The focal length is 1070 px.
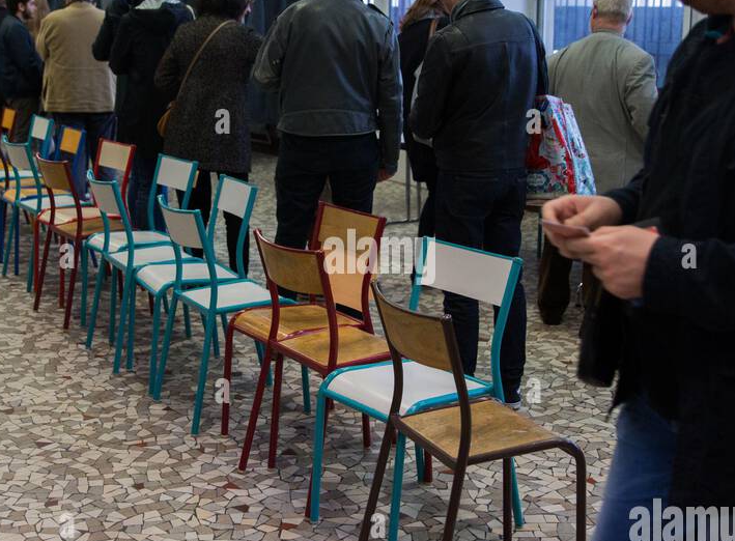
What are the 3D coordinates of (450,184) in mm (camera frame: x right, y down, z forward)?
(299, -307, 3851)

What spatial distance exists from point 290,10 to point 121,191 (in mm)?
1021

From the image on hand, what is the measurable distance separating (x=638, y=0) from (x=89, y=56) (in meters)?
3.75

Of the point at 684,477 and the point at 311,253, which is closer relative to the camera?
the point at 684,477

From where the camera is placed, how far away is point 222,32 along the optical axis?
189 inches

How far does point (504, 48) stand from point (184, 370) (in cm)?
182

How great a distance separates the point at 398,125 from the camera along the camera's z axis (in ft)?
14.4

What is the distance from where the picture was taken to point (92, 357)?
179 inches

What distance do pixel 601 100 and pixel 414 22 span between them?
4.43 feet

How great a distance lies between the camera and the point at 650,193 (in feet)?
5.03

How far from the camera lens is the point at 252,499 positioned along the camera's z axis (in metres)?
3.19

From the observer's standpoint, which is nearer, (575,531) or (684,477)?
(684,477)

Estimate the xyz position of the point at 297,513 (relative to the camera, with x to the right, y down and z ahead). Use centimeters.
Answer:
(-21, 71, 310)

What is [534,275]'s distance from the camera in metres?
5.64

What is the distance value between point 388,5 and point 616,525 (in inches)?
341

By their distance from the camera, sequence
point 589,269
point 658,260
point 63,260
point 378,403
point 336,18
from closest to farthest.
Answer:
point 658,260, point 589,269, point 378,403, point 336,18, point 63,260

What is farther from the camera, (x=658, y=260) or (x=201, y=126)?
(x=201, y=126)

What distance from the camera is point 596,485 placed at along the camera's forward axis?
10.8 ft

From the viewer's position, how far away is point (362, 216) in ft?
11.2

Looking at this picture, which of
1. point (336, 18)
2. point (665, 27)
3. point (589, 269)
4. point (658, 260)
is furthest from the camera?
point (665, 27)

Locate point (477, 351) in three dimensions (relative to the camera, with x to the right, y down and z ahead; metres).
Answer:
(0.43, 0.32, 4.16)

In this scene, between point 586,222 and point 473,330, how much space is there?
226 centimetres

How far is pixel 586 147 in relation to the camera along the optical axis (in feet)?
15.7
